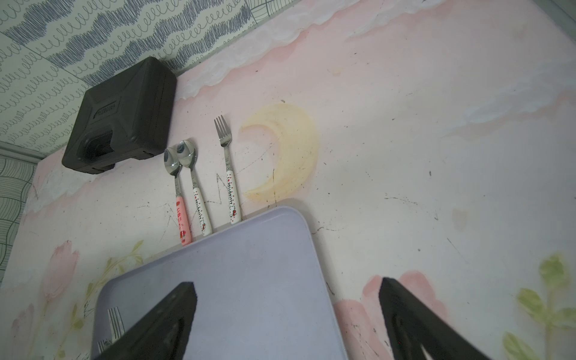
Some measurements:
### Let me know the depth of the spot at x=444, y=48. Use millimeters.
258 millimeters

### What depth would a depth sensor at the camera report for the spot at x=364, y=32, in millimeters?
314 millimeters

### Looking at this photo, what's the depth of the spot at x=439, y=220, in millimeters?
205 millimeters

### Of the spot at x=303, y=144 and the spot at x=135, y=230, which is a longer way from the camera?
the spot at x=135, y=230

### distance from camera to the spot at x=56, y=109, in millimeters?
499 millimeters

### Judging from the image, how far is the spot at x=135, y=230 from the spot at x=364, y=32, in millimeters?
501 millimeters

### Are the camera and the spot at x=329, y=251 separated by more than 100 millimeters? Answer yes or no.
yes

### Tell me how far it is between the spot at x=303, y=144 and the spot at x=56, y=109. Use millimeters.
637 millimeters

